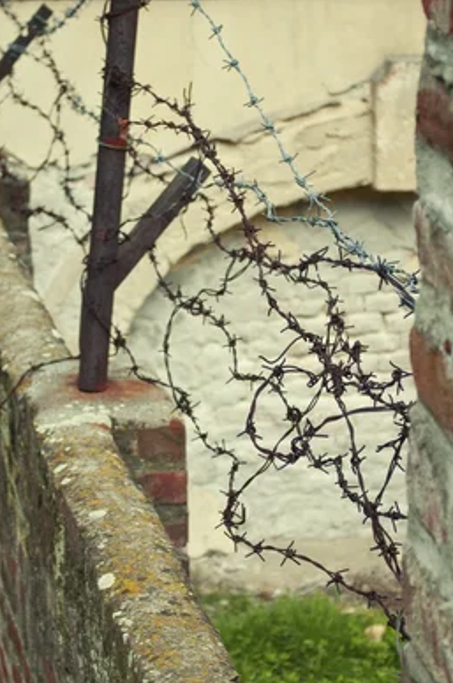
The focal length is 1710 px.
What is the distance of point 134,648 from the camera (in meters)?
2.88

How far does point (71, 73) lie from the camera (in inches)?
291

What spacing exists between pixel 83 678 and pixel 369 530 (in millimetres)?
5311

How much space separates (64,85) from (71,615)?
1822mm

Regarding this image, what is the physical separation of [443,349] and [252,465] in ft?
22.2

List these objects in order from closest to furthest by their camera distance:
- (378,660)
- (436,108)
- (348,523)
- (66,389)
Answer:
(436,108) → (66,389) → (378,660) → (348,523)

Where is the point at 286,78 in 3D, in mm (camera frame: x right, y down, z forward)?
(266, -1171, 7629)

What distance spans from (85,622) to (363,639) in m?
4.26

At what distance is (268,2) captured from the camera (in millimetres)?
7505

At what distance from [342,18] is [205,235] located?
114 cm

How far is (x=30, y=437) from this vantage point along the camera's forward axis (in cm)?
381

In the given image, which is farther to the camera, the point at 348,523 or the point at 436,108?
the point at 348,523

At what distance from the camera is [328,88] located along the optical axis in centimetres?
768

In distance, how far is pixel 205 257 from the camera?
7.99 metres

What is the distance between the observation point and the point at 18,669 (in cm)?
411

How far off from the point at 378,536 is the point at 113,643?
588 mm

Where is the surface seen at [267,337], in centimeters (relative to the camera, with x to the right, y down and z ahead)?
(19, -2, 813)

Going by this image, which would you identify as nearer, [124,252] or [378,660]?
[124,252]

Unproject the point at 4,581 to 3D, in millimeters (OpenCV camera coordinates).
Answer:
(-555, 601, 4238)

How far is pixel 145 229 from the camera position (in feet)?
12.8

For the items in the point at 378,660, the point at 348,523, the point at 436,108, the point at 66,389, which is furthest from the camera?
the point at 348,523

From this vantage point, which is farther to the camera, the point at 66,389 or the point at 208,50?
the point at 208,50

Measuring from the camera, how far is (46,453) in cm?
364
